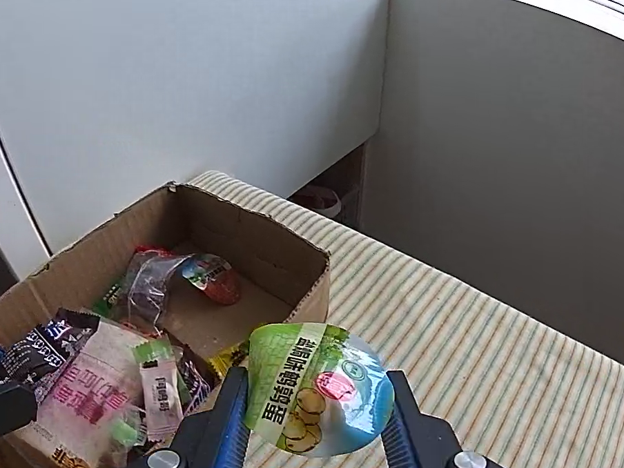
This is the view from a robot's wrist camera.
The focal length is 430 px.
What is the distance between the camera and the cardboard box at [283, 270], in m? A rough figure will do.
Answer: 0.31 metres
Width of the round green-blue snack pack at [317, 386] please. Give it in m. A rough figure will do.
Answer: 0.04 metres
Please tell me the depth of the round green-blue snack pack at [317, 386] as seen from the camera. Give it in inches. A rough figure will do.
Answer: 4 inches
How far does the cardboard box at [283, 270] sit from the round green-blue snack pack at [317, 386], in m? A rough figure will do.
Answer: 0.21 metres
